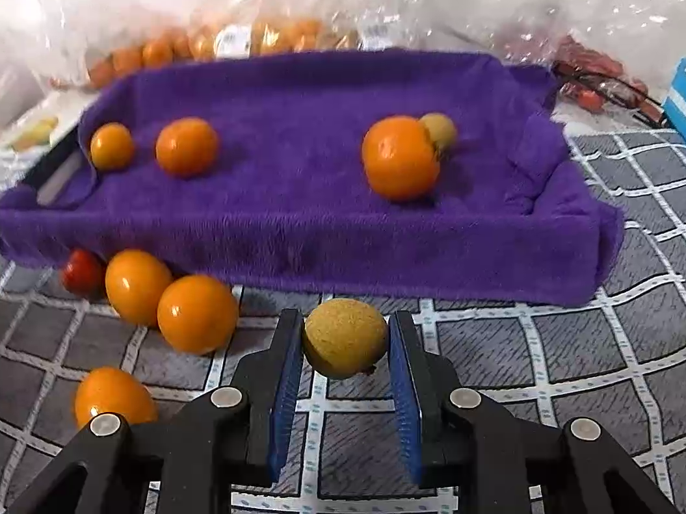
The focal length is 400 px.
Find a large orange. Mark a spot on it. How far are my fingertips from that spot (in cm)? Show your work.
Where the fingertips would meet: pixel (349, 330), depth ≈ 12.9 cm
Large orange: pixel (401, 166), depth ≈ 18.7 cm
Ahead = object depth − fingertip depth = 18.7 − 12.9 = 5.8 cm
Right of the fingertips ≈ 2.5 cm
Down from the fingertips ≈ -6.2 cm
Distance = √(ahead² + right² + down²) = √(5.8² + 2.5² + (-6.2)²) = 8.9 cm
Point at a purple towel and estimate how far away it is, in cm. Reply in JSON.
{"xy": [296, 216], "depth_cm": 15.6}
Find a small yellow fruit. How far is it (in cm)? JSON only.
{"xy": [346, 333], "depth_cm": 10.8}
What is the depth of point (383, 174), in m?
0.191
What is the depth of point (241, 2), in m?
0.388
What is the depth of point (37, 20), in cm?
29.5
